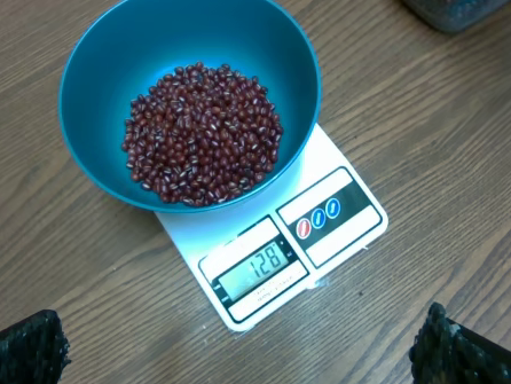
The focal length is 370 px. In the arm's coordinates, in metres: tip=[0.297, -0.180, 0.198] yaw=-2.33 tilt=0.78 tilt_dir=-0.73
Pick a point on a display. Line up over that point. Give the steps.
Display: at (266, 261)
Going straight down, the gripper lands at: (253, 327)
Error right in the image ≈ 0.010 m
Error up in the image ≈ 0.048 m
Image right, in the arm's axes = (cos(yaw), sin(yaw)) = (cos(-2.33), sin(-2.33)) = (-0.688, -0.725)
Image up, in the arm's axes = (-sin(yaw), cos(yaw)) = (0.725, -0.688)
Move = error right × image right + error up × image up = 0.010 × (-0.688, -0.725) + 0.048 × (0.725, -0.688) = (0.028, -0.040) m
Goal = tip + move = (0.297, -0.180) + (0.028, -0.040) = (0.325, -0.220) m
Length of the move = √(0.028² + (-0.040)²) = 0.049 m
Lined up to begin with (within 0.02 m)? 0.049 ≥ 0.02, so no
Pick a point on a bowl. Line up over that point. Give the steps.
Bowl: at (165, 31)
Going straight down, the gripper lands at: (253, 327)
Error right in the image ≈ -0.067 m
Error up in the image ≈ 0.216 m
Image right, in the arm's axes = (cos(yaw), sin(yaw)) = (cos(-2.33), sin(-2.33)) = (-0.688, -0.725)
Image up, in the arm's axes = (-sin(yaw), cos(yaw)) = (0.725, -0.688)
Move = error right × image right + error up × image up = -0.067 × (-0.688, -0.725) + 0.216 × (0.725, -0.688) = (0.203, -0.100) m
Goal = tip + move = (0.297, -0.180) + (0.203, -0.100) = (0.500, -0.280) m
Length of the move = √(0.203² + (-0.100)²) = 0.226 m
Lined up to begin with (within 0.02 m)? 0.226 ≥ 0.02, so no
